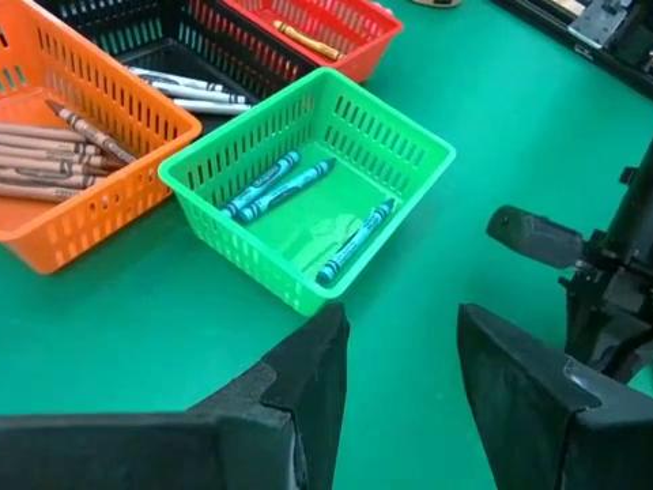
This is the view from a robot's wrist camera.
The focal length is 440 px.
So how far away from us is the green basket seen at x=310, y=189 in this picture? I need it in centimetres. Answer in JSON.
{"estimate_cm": 31.6}
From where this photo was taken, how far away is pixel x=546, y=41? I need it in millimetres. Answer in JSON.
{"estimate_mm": 563}
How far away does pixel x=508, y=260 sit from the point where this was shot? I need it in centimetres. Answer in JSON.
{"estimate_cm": 32.4}
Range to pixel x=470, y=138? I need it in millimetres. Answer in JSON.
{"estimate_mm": 401}
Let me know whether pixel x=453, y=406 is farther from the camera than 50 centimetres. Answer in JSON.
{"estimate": false}
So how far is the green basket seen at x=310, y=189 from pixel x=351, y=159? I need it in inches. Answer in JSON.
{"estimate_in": 1.8}
